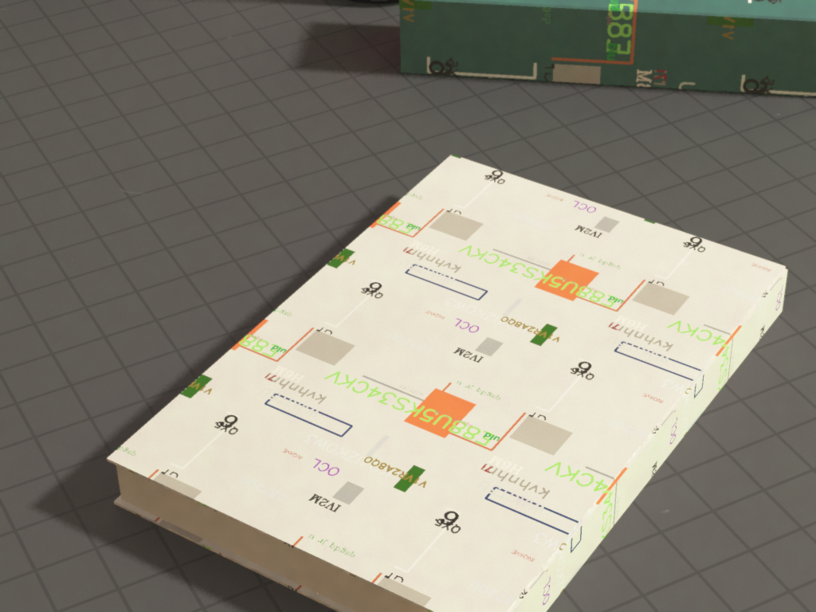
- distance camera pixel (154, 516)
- Around 0.564 metres
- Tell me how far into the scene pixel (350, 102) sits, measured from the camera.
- Around 0.758 metres
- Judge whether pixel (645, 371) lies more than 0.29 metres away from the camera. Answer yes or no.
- Yes
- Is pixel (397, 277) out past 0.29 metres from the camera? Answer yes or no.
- Yes
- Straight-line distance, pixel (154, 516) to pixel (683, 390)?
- Around 0.171 metres
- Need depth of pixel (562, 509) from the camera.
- Around 0.538 metres
